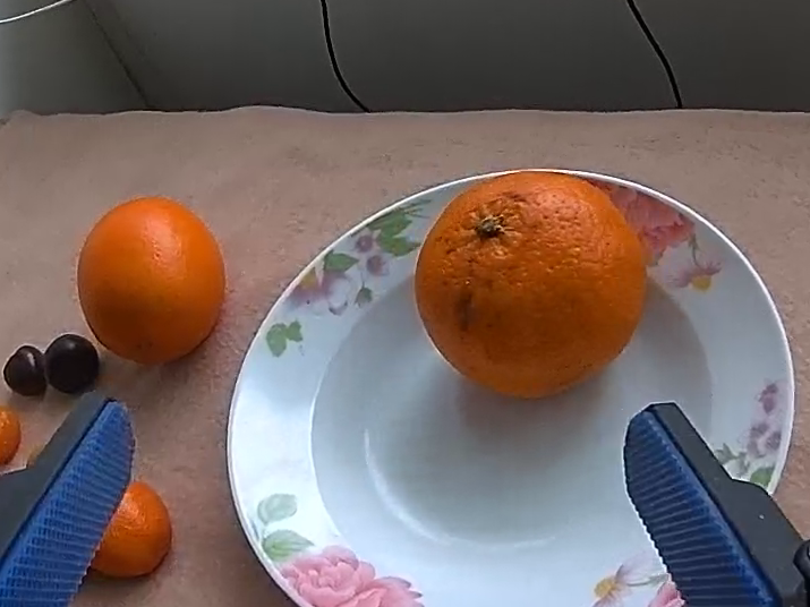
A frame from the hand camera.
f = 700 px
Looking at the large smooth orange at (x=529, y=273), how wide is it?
69 millimetres
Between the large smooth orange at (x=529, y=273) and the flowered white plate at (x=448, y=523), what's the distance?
84 millimetres
